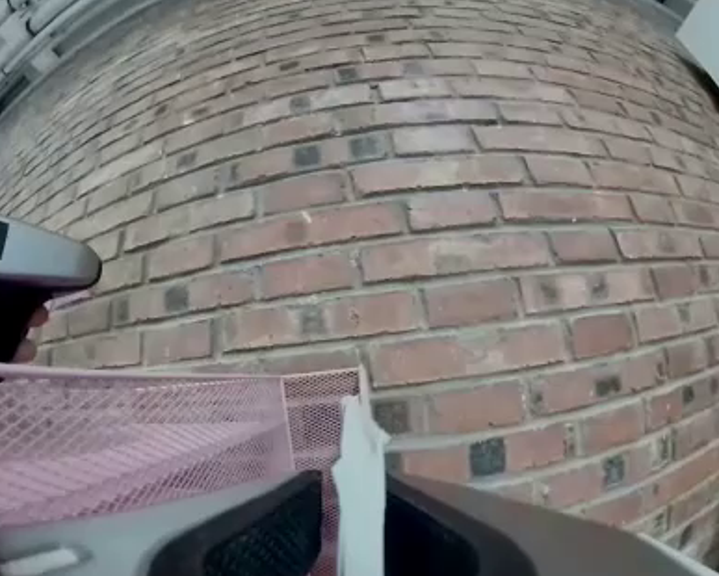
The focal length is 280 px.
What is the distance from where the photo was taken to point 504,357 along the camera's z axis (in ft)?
0.963

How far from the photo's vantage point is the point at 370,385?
29.2cm

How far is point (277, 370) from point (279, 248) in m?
0.151

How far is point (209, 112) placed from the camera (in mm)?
436

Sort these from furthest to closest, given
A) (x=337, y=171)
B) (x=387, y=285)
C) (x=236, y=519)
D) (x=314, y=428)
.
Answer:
1. (x=337, y=171)
2. (x=387, y=285)
3. (x=314, y=428)
4. (x=236, y=519)

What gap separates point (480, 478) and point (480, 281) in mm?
225

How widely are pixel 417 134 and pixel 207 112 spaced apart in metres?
0.366

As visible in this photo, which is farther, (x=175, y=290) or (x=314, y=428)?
(x=175, y=290)

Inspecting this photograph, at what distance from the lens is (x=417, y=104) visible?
40.8 cm

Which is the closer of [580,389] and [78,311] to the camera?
[580,389]

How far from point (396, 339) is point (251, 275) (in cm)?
19.2

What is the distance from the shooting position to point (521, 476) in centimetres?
25.2

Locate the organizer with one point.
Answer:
[80, 415]

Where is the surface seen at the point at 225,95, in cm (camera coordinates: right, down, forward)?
(-23.6, -36.1, 44.6)

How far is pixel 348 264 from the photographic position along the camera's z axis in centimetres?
33.5

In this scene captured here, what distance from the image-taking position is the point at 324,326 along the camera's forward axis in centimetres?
31.3

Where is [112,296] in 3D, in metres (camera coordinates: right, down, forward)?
(-0.376, 0.000, 0.343)

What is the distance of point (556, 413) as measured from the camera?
0.271 metres
